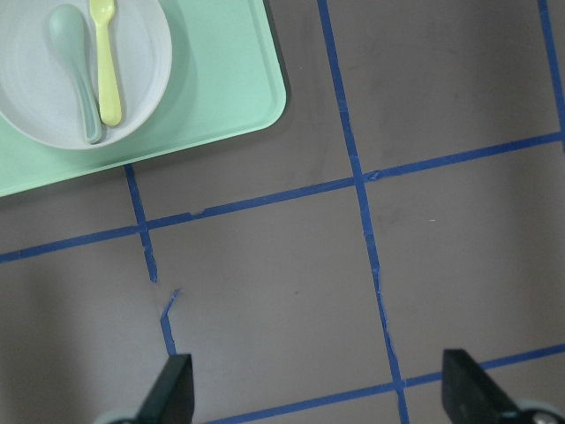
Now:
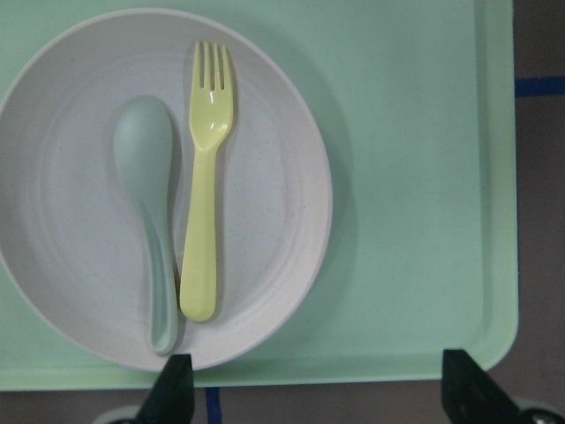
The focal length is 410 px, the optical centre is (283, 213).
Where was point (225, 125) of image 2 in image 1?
[110, 8]
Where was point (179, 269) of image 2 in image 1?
[97, 98]
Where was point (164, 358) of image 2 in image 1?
[95, 145]
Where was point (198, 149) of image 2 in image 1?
[97, 25]
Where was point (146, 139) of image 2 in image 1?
[67, 22]
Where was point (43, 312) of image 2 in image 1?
[20, 127]
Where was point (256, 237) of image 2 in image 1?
[138, 72]
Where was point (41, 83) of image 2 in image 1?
[5, 0]
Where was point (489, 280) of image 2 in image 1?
[268, 74]
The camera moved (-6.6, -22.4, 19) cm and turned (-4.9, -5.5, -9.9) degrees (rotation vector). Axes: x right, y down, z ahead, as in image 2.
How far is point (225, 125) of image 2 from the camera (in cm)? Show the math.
Match in image 1: (110, 8)
Lens distortion: small
Corrected for the turn = (110, 8) rotated by (4.9, 5.5, 9.9) degrees = (188, -55)
Disparity in y = -55 - 125 = -180 px
Pixels from centre = -55 - 213 = -268 px
Depth = (focal length * move down - pixels from centre * move ahead) / disparity = (410 * (-22.4) - (-268) * 19) / (-180) = (-9184 - (-5092)) / (-180) = -4092 / (-180) = 22.7 cm
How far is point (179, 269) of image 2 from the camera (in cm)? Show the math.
Match in image 1: (97, 98)
Lens distortion: small
Corrected for the turn = (97, 98) rotated by (4.9, 5.5, 9.9) degrees = (163, 37)
Disparity in y = 37 - 269 = -232 px
Pixels from centre = 37 - 213 = -176 px
Depth = (focal length * move down - pixels from centre * move ahead) / disparity = (410 * (-22.4) - (-176) * 19) / (-232) = (-9184 - (-3344)) / (-232) = -5840 / (-232) = 25.2 cm
